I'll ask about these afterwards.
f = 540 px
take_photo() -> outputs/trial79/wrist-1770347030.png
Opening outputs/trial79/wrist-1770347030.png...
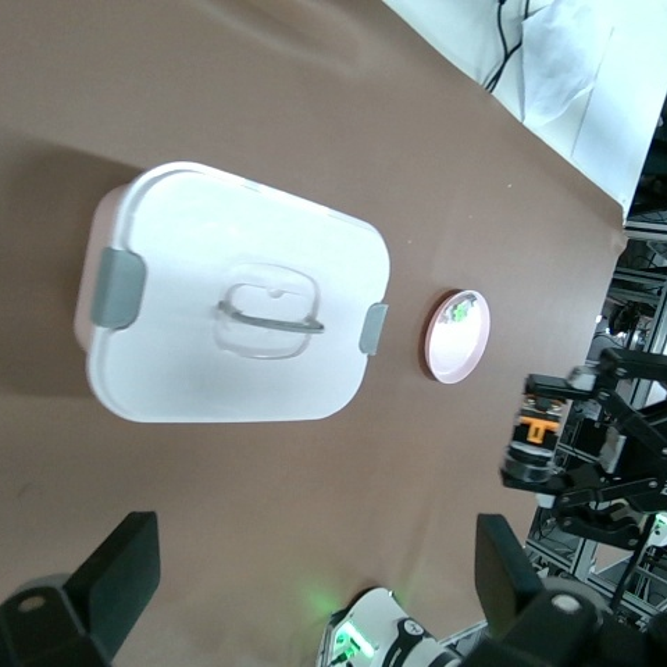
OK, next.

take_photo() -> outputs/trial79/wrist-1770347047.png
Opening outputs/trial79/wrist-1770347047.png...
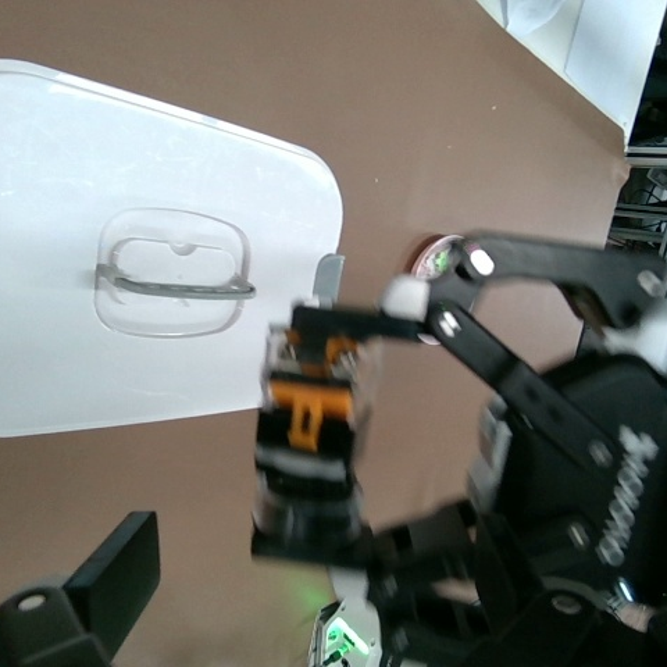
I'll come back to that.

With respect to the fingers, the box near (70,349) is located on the left.
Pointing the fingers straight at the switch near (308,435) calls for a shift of 0.3 cm to the left and 3.2 cm up.
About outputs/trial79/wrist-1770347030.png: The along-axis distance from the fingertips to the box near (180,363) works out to 33.7 cm.
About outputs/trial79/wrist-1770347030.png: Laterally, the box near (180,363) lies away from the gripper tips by 14.9 cm to the left.
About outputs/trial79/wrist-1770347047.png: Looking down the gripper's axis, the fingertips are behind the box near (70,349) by 20.9 cm.
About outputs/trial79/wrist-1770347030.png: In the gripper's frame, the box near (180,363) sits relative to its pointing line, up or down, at 1.0 cm up.
